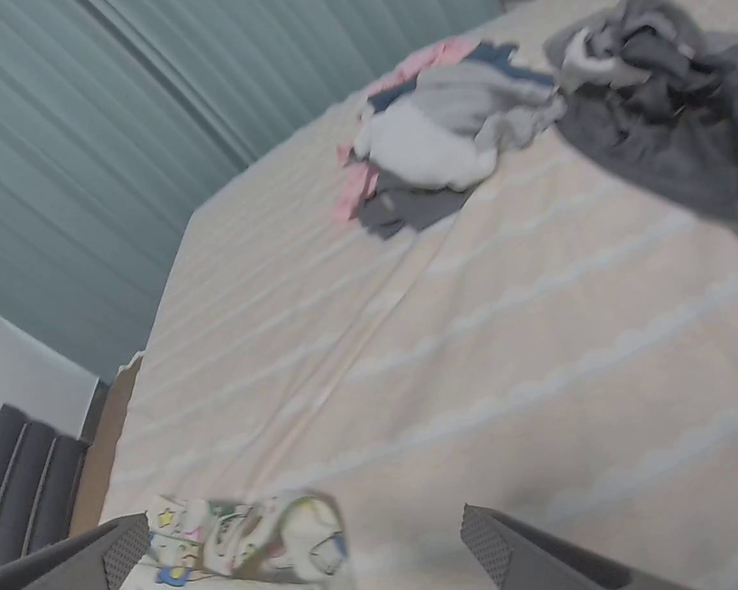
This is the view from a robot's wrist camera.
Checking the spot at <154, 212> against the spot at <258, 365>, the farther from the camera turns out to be the spot at <154, 212>.
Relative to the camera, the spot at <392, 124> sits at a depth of 39.6cm.
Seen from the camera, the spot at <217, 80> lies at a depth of 109.3cm.
